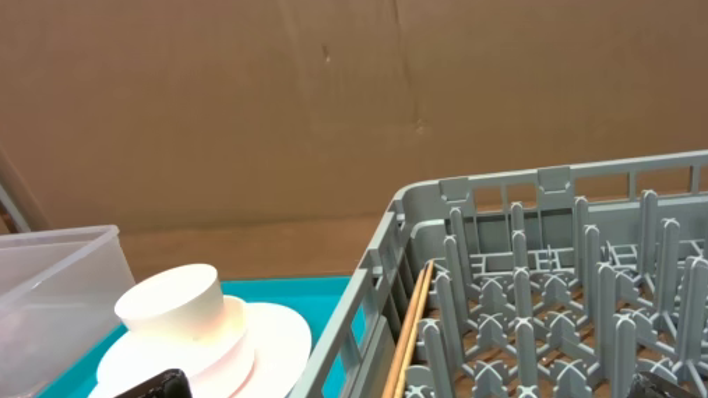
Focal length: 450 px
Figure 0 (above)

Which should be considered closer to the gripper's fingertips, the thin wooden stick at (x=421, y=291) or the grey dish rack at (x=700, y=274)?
The grey dish rack

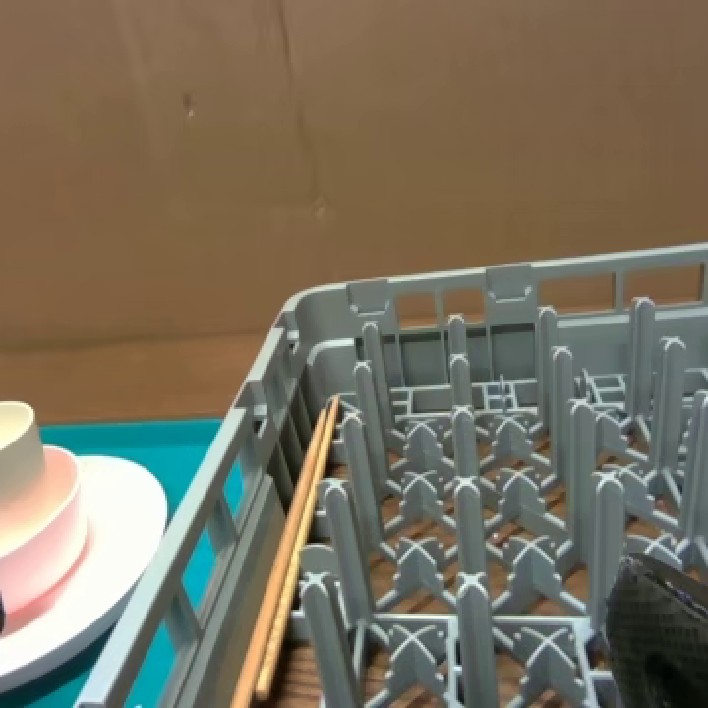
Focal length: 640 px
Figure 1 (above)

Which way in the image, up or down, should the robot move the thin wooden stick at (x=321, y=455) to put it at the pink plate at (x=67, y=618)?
Down

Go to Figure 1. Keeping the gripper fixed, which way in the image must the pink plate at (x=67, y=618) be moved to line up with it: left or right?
Right

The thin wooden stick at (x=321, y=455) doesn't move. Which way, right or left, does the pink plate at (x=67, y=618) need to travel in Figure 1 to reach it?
Right

